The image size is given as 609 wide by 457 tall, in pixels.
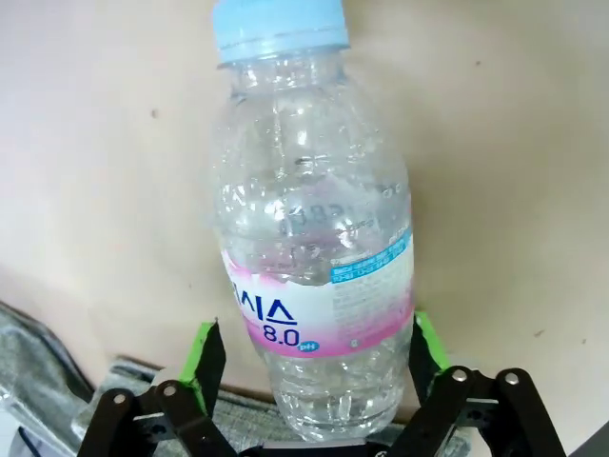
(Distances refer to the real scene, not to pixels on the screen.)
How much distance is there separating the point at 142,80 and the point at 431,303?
14.7 cm

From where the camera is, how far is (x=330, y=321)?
9.1 cm

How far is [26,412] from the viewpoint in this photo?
22.8 centimetres

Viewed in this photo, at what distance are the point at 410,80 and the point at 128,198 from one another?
128mm

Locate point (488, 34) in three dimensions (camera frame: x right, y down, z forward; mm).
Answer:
(56, -61, 82)

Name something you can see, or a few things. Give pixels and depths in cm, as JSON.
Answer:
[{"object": "bottle", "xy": [313, 267], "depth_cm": 8.3}]

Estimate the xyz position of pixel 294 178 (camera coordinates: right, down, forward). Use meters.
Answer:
(-0.002, -0.013, 0.078)

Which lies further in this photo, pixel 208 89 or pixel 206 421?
pixel 208 89

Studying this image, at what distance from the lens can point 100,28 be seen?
0.10 meters

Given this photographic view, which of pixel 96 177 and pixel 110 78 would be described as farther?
pixel 96 177

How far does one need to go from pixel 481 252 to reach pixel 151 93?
140 mm

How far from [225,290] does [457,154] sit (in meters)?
0.12

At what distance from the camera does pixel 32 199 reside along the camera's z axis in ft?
0.55

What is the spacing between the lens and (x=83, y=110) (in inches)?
5.01

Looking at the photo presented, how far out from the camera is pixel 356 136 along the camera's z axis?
0.08m

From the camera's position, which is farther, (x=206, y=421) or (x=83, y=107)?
(x=83, y=107)

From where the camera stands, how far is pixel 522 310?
13.0cm

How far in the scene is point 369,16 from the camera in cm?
8.9
